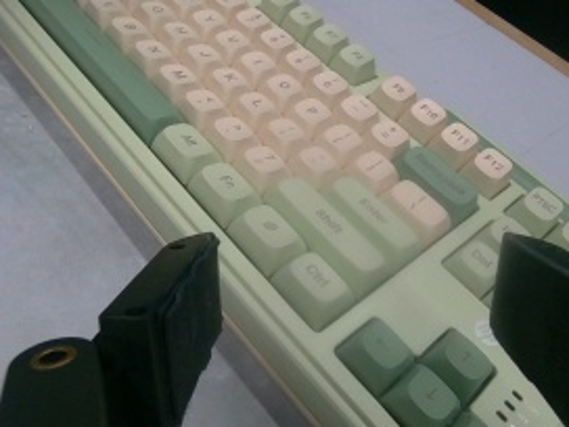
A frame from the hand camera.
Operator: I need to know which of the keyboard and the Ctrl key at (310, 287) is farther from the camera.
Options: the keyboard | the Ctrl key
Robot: the keyboard
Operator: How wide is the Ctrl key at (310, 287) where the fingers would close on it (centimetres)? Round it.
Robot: 2 cm
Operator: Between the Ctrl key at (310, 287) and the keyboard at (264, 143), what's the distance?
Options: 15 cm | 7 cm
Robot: 7 cm
